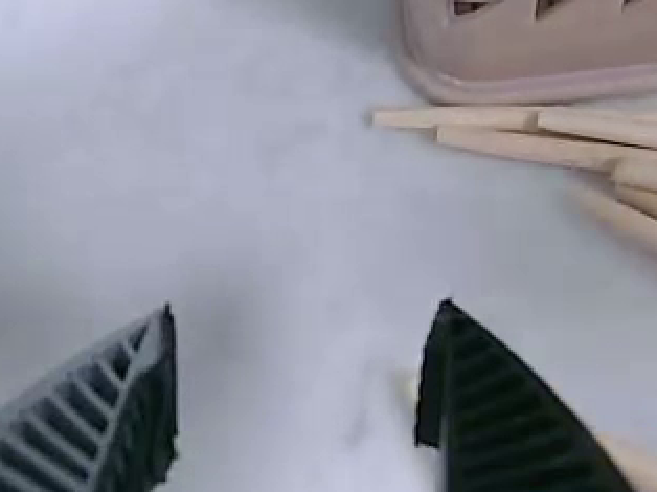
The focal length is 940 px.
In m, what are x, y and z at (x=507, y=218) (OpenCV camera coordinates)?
(0.035, -0.006, 0.193)

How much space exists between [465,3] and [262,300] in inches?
2.77

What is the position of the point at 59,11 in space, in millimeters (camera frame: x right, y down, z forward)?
(-66, -58, 225)

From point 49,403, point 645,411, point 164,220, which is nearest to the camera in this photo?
point 49,403

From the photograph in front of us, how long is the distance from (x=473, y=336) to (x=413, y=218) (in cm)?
7.2

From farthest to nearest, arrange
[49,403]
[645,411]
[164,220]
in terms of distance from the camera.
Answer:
[164,220], [645,411], [49,403]

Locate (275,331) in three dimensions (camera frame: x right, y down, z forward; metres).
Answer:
(-0.011, 0.017, 0.190)

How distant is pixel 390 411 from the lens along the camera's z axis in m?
0.183

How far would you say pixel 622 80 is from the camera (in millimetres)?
194

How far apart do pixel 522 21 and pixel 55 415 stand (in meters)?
0.112

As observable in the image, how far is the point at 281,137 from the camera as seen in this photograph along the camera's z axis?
205mm

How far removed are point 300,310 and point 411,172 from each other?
0.037 metres

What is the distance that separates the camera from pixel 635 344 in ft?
0.596

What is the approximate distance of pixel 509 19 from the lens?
0.173 metres

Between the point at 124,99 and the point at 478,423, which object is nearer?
the point at 478,423

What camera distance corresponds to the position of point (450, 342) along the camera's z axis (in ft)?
0.410

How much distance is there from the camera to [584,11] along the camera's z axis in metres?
0.172

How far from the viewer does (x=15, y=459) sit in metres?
0.099

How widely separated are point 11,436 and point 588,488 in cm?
5.9

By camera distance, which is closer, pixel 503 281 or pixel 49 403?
pixel 49 403

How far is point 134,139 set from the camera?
209 mm

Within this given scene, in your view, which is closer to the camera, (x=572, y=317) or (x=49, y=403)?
(x=49, y=403)

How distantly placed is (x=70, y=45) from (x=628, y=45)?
125 millimetres
